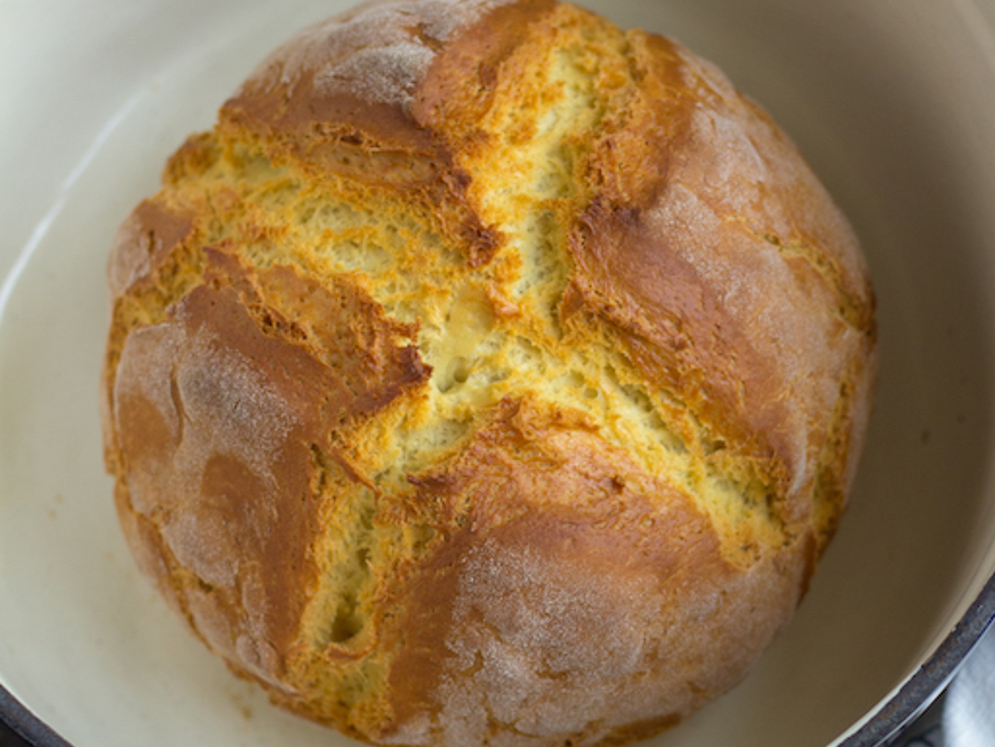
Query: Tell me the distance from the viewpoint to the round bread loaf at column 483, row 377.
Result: 0.423 meters
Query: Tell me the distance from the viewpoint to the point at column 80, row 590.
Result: 0.498 meters
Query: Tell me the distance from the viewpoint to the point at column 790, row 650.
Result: 0.492 meters
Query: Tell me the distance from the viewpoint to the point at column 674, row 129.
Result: 0.438 meters
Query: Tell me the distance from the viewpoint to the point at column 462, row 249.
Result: 0.427 meters
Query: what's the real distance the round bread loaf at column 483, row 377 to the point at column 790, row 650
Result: 0.124 meters
